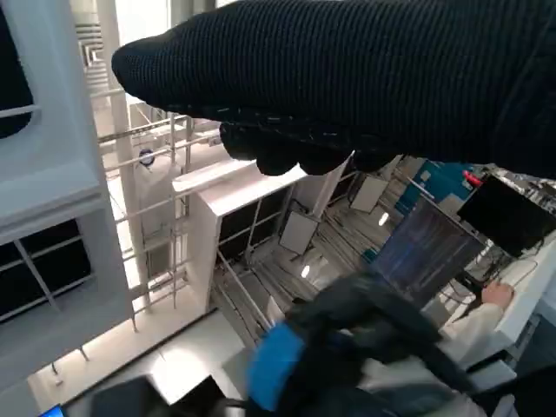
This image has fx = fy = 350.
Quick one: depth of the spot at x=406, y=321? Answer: approx. 16.8 centimetres
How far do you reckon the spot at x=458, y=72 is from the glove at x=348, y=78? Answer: approx. 1.7 centimetres
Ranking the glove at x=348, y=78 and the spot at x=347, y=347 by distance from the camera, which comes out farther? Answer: the spot at x=347, y=347
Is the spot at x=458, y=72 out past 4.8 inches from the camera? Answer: no
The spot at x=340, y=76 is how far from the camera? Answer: approx. 6.1 centimetres
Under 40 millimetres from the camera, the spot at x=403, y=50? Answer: no
